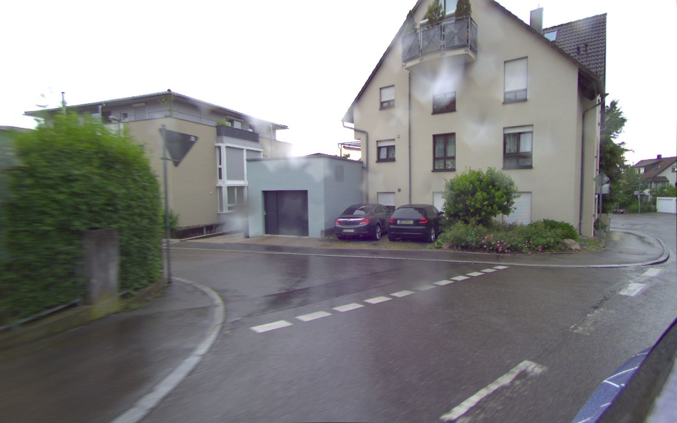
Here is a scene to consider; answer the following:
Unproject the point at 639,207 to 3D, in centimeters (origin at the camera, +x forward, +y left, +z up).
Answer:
(6154, -5366, 6)

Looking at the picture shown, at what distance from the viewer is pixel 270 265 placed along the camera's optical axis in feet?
31.9

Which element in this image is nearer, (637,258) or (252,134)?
(637,258)

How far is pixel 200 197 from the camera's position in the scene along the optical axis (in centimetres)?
2306

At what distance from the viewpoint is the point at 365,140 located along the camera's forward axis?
782 inches

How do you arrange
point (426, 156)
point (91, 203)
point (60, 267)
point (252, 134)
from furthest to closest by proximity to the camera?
point (252, 134)
point (426, 156)
point (91, 203)
point (60, 267)

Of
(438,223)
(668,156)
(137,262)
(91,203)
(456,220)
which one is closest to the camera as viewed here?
(91,203)

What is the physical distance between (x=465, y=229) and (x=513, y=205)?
5134 millimetres

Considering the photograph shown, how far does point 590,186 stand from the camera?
1655cm

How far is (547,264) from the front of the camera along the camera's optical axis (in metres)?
9.39

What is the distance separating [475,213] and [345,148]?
11540mm

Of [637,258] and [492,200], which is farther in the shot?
[492,200]

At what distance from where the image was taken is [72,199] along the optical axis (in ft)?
13.8

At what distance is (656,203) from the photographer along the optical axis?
67.0m

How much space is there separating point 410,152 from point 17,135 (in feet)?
53.0

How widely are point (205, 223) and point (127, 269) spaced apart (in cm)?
1849

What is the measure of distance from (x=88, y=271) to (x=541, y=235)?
12352mm

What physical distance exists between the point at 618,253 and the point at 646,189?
69374 mm

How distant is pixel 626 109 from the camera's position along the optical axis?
26.9m

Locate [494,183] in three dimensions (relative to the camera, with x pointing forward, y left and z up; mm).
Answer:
(12945, -5952, 859)

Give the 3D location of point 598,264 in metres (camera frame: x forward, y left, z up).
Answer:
(9.38, -7.10, -1.48)

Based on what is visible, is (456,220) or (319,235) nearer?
(456,220)

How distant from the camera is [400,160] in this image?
1859 cm
